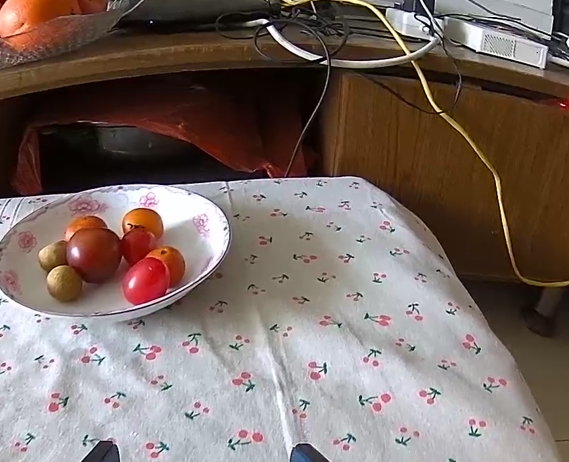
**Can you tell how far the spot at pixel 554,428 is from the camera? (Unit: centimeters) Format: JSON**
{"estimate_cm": 55.4}

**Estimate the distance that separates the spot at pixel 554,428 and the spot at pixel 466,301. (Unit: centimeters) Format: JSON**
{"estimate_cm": 36.9}

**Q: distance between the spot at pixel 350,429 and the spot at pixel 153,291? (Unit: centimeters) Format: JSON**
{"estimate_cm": 14.9}

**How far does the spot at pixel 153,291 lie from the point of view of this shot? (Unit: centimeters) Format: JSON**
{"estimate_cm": 30.0}

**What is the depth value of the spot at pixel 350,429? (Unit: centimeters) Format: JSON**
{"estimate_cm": 24.5}

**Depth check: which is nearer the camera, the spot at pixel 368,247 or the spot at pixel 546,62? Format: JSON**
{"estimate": "spot at pixel 368,247"}

